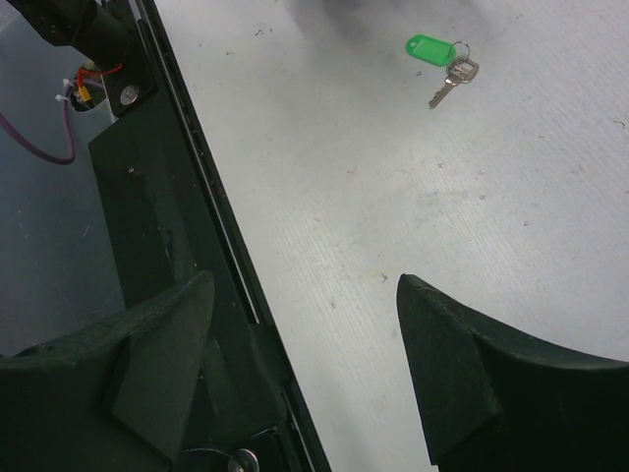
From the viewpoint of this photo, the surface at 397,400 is 297 mm away.
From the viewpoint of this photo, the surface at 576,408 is 52 mm away.
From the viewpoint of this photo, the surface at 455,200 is 316 mm away.
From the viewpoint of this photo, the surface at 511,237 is 293 mm away.
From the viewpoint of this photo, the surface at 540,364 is 63 mm away.
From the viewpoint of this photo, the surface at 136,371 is 84 mm away.
